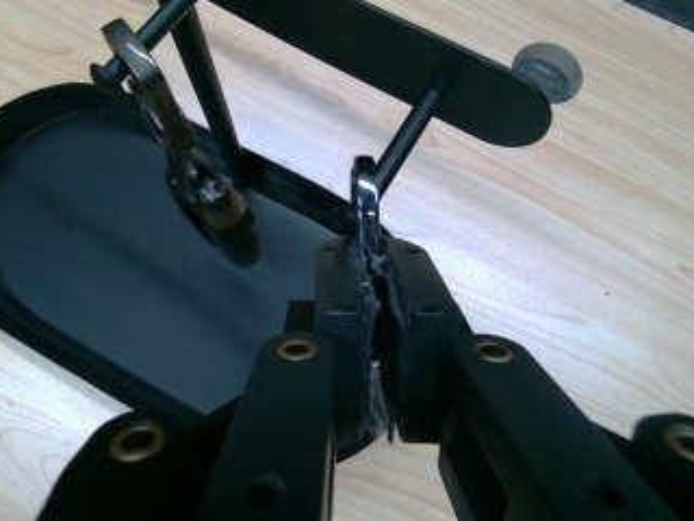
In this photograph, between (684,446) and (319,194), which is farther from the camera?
(319,194)

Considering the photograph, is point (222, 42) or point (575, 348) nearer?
point (575, 348)

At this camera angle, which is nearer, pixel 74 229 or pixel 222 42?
pixel 74 229

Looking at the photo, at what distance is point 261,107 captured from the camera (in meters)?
0.320

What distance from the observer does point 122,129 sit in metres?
0.305

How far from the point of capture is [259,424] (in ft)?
0.190

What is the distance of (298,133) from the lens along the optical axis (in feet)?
1.039

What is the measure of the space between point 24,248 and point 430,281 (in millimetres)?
293

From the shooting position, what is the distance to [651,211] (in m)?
0.317

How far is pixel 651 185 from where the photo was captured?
322mm

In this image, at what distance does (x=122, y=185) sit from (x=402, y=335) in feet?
0.895

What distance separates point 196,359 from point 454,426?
229 mm

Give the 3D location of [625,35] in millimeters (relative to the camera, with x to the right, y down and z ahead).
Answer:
(204, -165, 352)

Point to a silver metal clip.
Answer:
[365,194]

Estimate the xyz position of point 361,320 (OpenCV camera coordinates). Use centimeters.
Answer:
(0.2, 1.0, 7.9)

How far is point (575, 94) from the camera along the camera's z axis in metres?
0.337

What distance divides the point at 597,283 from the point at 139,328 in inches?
11.19

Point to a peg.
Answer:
(410, 131)

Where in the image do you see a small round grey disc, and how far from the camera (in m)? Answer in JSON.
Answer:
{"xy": [547, 68], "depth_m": 0.341}

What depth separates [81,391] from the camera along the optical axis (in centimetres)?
26.8
